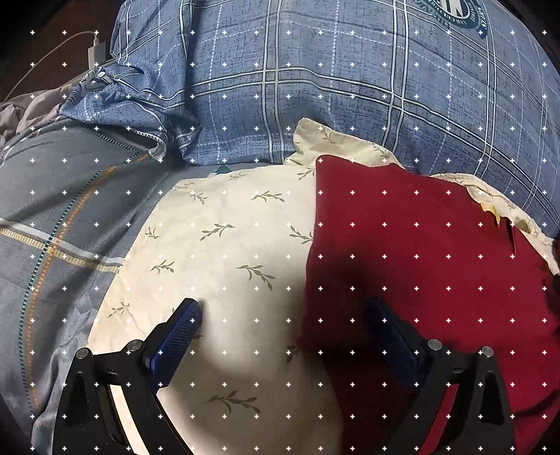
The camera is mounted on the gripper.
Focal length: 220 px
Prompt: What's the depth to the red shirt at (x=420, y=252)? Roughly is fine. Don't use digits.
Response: eleven centimetres

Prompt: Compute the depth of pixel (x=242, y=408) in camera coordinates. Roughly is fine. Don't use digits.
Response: eight centimetres

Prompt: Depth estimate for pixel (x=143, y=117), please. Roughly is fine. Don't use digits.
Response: eighteen centimetres

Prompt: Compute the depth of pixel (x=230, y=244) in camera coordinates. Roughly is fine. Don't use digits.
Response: fifteen centimetres

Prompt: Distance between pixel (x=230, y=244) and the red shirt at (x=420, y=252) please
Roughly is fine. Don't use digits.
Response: thirteen centimetres

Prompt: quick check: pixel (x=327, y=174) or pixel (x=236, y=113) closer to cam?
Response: pixel (x=327, y=174)

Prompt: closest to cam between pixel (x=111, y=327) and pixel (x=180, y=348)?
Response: pixel (x=180, y=348)

